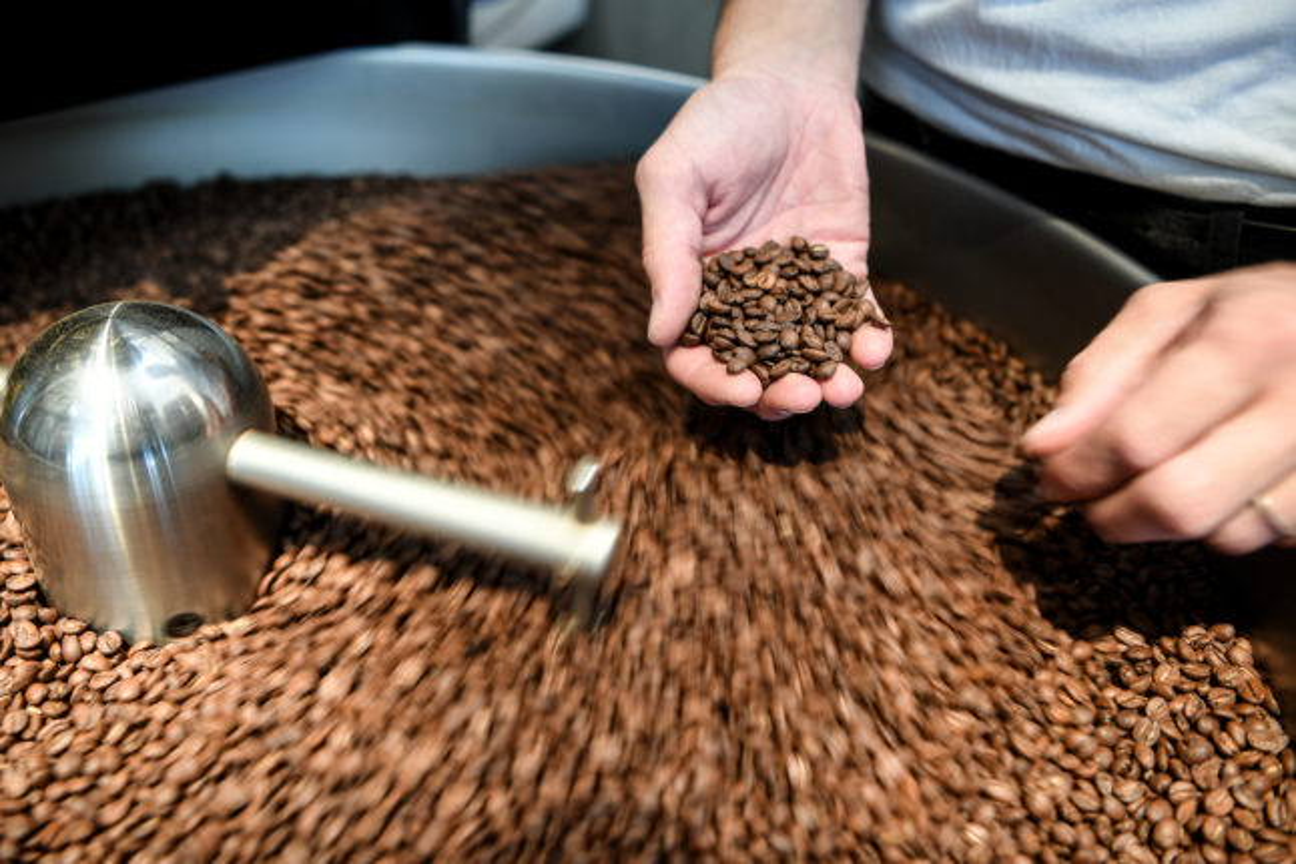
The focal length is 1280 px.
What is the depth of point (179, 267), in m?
0.826
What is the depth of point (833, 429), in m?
0.711
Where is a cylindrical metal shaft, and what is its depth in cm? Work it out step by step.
Position in the image: (422, 504)
Edge pixels: (229, 452), (610, 552)
Size in the image = sqrt((610 - 229)**2 + (552 - 452)**2) = 394 px
Physical size ~ 16.2 cm
Depth = focal length * physical size / size in the image = 1280 * 16.2 / 394 = 52.6 cm
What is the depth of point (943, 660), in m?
0.613
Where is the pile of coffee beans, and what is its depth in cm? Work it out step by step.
Position in the image: (779, 311)
Edge pixels: (693, 315), (877, 309)
Size in the image = sqrt((877 - 693)**2 + (315 - 309)**2) = 184 px
Physical size ~ 10.0 cm
Depth = focal length * physical size / size in the image = 1280 * 10.0 / 184 = 69.6 cm
